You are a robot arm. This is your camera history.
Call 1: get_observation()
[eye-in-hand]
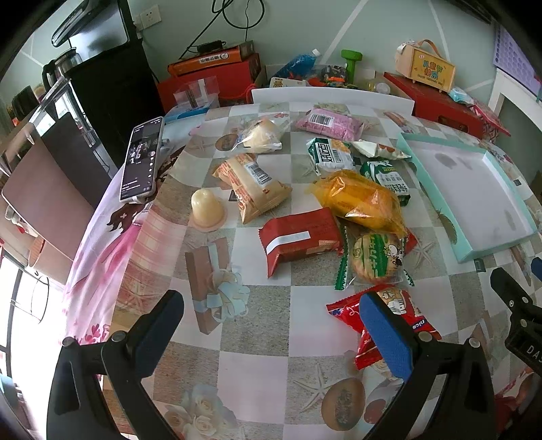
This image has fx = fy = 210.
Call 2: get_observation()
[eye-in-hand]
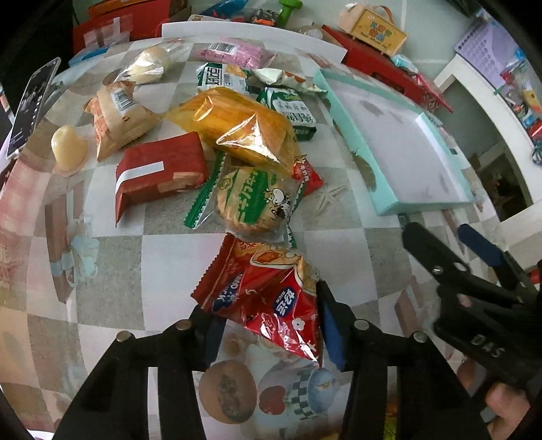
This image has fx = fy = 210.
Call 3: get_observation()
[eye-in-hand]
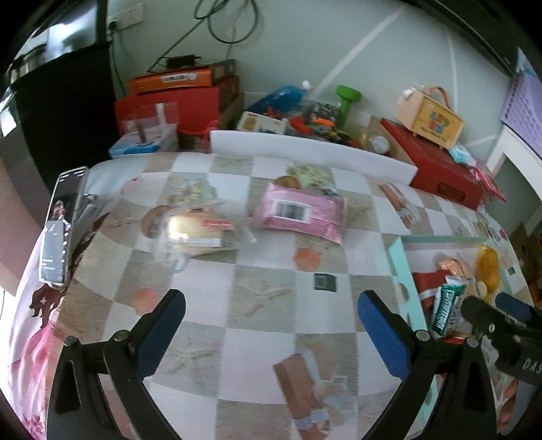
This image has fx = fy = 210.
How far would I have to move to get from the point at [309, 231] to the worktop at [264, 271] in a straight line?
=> 6.7 centimeters
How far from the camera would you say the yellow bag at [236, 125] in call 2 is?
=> 13.3 centimeters
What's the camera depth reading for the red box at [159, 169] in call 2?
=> 12.4 centimeters
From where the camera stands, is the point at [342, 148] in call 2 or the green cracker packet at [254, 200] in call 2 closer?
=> the green cracker packet at [254, 200] in call 2
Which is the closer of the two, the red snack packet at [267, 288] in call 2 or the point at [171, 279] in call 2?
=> the red snack packet at [267, 288] in call 2
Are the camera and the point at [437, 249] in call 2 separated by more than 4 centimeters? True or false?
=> true
